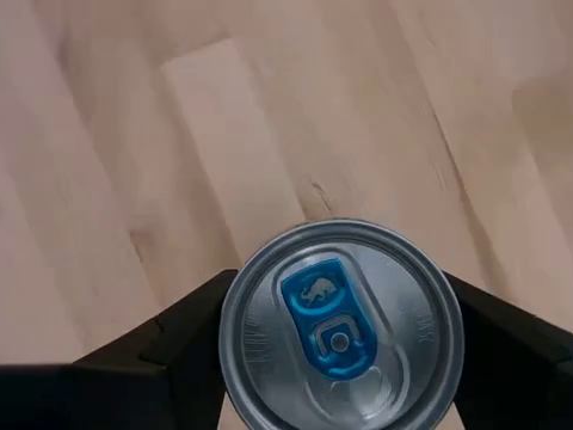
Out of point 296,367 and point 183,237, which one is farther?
point 183,237

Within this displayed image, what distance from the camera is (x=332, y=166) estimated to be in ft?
0.711

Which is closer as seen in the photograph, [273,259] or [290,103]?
[273,259]

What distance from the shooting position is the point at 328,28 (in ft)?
0.715

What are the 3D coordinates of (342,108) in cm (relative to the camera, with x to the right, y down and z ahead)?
(3.1, -6.0, 21.7)

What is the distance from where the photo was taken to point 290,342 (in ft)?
0.257

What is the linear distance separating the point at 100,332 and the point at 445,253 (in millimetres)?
196

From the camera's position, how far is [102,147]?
212 mm

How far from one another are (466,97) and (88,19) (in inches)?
8.48

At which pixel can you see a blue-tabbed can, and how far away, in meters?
[338, 323], 0.078 meters

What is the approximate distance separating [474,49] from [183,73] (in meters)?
0.168

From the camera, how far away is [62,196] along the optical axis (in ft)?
0.690

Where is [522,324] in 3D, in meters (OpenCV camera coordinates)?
(0.044, 0.020, 0.070)

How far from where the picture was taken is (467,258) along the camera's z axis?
219 mm

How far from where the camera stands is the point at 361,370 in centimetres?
7.6

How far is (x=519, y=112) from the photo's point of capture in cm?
22.1

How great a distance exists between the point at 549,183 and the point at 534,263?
0.048m
